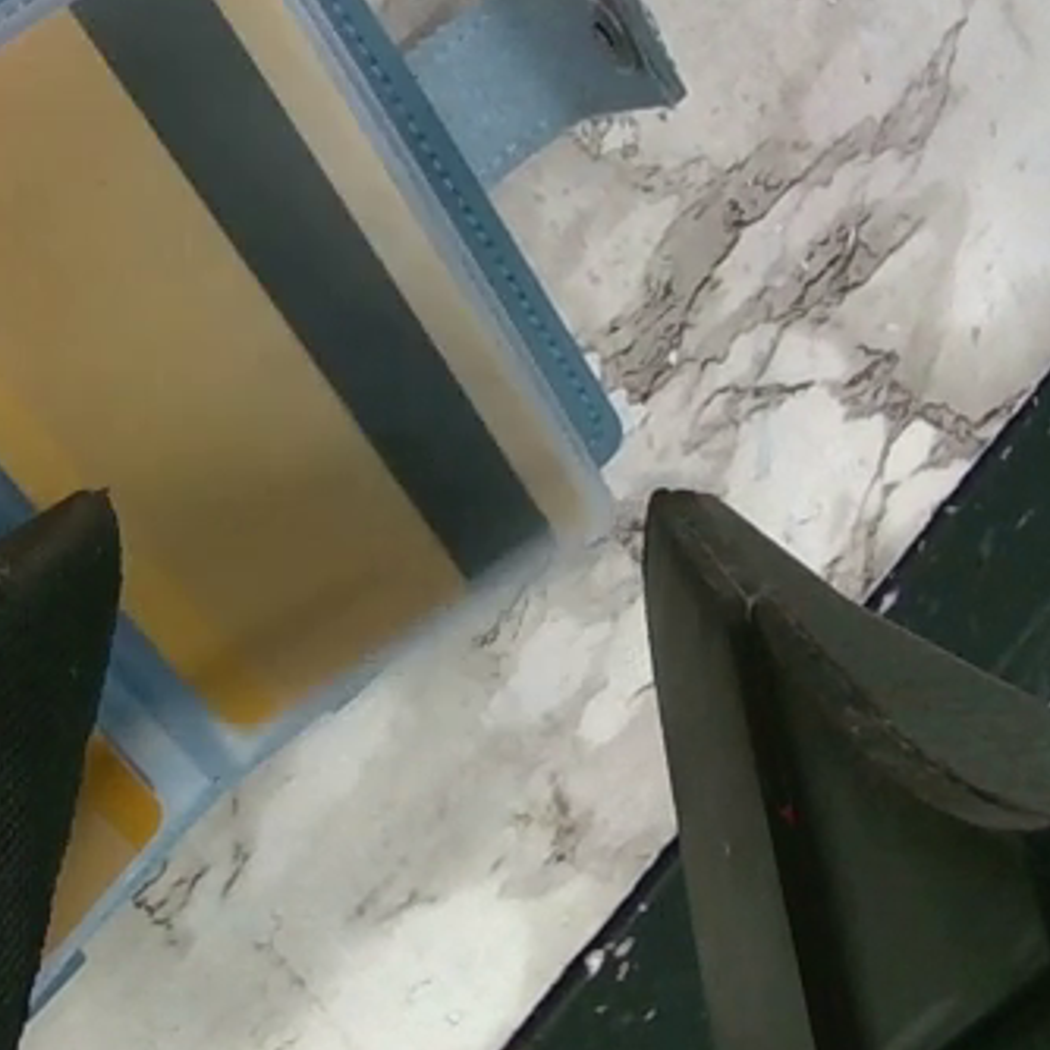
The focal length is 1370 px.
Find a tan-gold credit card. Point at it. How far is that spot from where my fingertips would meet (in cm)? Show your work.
Where the fingertips would meet: pixel (380, 520), depth ≈ 14.9 cm
Tan-gold credit card: pixel (124, 237), depth ≈ 15.1 cm
Ahead = object depth - fingertip depth = 15.1 - 14.9 = 0.2 cm
Right of the fingertips ≈ -2.9 cm
Down from the fingertips ≈ -3.1 cm
Distance = √(ahead² + right² + down²) = √(0.2² + (-2.9)² + (-3.1)²) = 4.2 cm
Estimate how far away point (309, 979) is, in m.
0.20
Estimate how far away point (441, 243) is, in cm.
16.9
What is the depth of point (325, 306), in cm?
16.3
